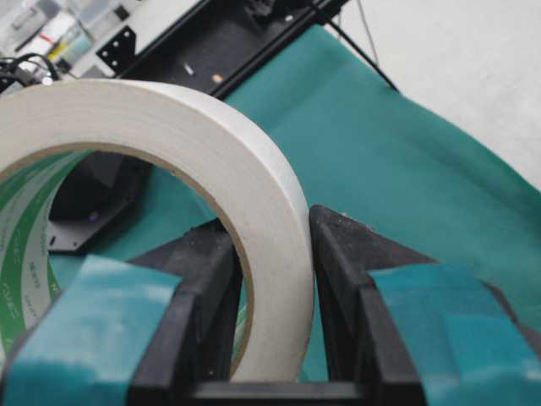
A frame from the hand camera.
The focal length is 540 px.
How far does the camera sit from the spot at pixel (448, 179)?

approx. 43.7 centimeters

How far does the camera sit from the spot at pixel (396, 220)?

approx. 44.1 centimeters

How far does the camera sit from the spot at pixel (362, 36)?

approx. 64.4 centimeters

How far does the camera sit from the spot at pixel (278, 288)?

approx. 12.5 centimeters

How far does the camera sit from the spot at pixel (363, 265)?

approx. 9.8 centimeters

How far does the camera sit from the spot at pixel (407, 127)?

approx. 48.3 centimeters

